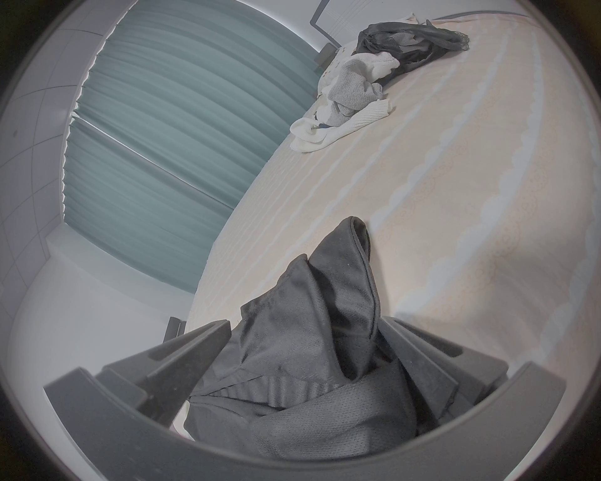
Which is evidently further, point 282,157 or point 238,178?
point 238,178

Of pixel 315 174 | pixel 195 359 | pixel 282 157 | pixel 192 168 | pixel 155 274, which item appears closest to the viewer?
pixel 195 359

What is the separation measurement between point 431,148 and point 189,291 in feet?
9.294

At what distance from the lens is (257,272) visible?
31.4cm

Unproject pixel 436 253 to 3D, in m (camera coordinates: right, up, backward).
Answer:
(0.094, -0.009, -0.092)

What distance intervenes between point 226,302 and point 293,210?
0.985 feet

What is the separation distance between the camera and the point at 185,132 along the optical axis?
42.42 inches

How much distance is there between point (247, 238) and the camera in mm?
492

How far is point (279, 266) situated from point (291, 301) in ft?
0.365

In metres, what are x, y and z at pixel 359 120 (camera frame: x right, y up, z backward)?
(0.106, 0.216, -0.242)

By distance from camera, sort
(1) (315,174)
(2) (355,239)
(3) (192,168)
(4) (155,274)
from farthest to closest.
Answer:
(4) (155,274), (3) (192,168), (1) (315,174), (2) (355,239)

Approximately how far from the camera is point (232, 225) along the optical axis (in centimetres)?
94.3

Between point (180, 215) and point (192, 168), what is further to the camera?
point (180, 215)

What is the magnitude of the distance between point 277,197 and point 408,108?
35.6 centimetres

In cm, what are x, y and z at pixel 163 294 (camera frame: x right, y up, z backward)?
(-196.3, -76.1, -182.6)

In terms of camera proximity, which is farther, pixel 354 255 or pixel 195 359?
pixel 354 255

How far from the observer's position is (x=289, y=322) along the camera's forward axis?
13.5 centimetres

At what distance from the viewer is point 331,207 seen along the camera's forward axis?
215mm

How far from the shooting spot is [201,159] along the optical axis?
1256mm

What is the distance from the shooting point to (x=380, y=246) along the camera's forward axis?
0.133 meters

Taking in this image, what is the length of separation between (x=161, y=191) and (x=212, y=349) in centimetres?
189.9

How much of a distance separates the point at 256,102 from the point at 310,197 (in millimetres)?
1449

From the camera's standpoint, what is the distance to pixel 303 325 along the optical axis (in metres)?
0.119
